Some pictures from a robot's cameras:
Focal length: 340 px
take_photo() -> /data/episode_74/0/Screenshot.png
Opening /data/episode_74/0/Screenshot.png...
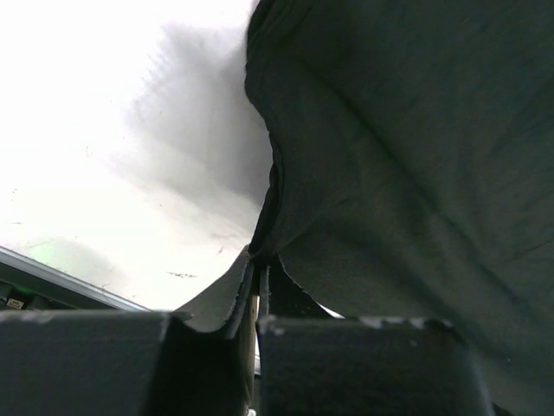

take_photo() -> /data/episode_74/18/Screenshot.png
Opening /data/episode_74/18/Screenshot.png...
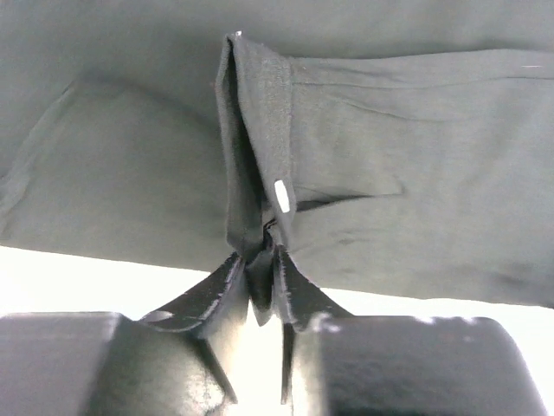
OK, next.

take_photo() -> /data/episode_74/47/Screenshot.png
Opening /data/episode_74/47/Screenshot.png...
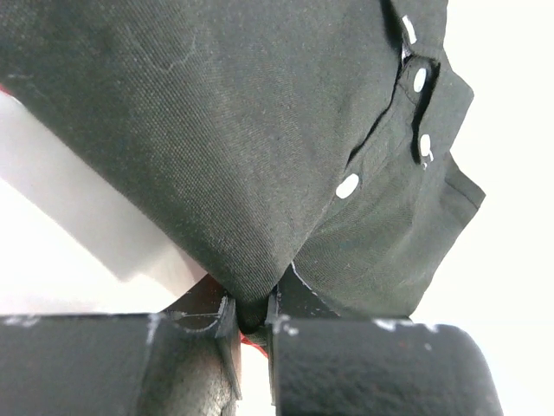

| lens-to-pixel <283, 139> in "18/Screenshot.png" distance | 185 mm |
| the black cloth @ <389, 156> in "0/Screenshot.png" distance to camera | 180 mm |
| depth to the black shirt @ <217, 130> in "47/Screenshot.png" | 86 mm |
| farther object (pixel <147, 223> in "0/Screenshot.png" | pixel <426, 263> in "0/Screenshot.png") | pixel <426, 263> in "0/Screenshot.png" |
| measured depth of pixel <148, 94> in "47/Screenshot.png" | 77 mm |
